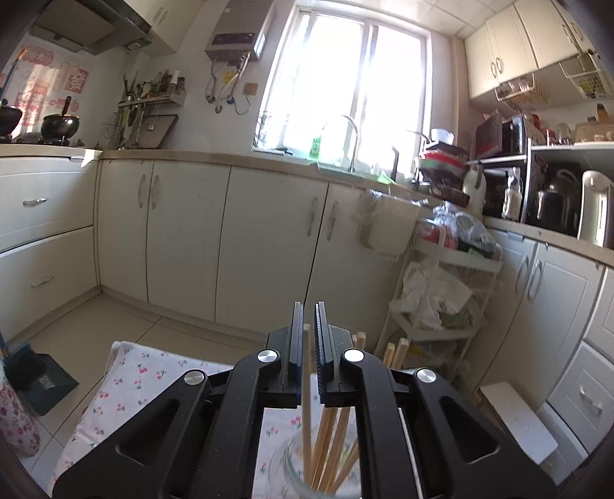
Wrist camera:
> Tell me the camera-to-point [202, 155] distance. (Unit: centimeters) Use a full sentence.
The range from the camera to point [202, 155] is 80.7 cm.
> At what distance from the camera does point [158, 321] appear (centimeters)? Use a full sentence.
The depth of point [158, 321] is 94.7 cm.
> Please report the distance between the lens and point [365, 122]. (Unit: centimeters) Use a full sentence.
The estimated depth of point [365, 122] from the camera is 137.1 cm.
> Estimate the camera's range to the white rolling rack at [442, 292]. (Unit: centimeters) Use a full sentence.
Looking through the camera, the white rolling rack at [442, 292] is about 67.9 cm away.
